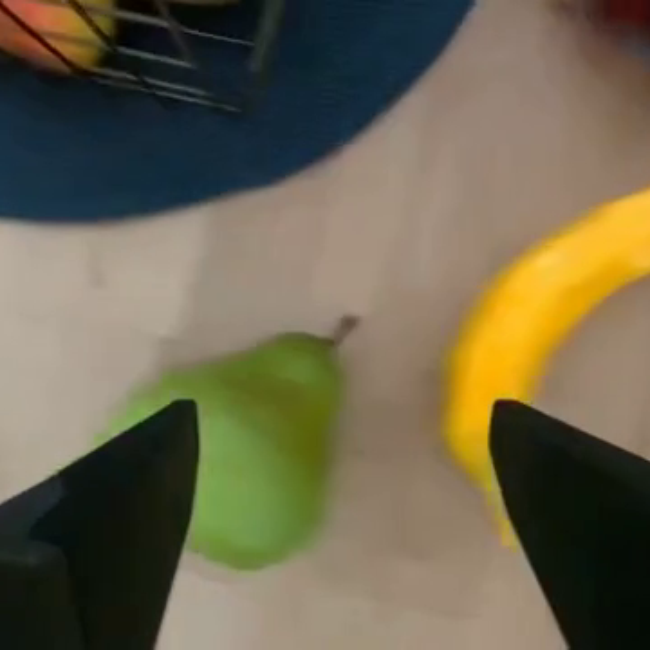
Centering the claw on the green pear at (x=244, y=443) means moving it 0.024 m to the left and 0.036 m down.
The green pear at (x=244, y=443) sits 0.174 m from the camera.
